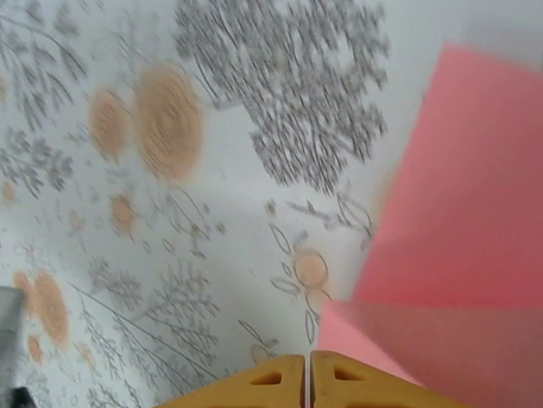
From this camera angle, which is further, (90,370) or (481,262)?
(90,370)

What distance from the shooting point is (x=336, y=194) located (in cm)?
12.4

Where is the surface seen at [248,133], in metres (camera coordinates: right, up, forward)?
(-0.007, 0.021, 0.143)

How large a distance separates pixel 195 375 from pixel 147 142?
94mm

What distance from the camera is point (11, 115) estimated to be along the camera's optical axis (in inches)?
10.80

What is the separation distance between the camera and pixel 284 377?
79 millimetres

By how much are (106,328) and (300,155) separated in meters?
0.16

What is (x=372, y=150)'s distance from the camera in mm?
114

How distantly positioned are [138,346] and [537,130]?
0.19m

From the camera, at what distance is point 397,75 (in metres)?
0.10

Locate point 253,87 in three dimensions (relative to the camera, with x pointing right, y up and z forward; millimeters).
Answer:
(-5, 34, 138)

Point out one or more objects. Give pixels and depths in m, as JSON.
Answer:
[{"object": "paper", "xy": [518, 240], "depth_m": 0.091}]

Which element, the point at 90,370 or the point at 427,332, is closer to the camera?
the point at 427,332

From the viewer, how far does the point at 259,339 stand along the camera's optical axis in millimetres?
157

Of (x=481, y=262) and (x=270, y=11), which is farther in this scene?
(x=270, y=11)

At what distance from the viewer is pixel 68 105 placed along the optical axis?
223 mm

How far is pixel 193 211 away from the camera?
170 mm

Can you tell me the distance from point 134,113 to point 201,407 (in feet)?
0.45
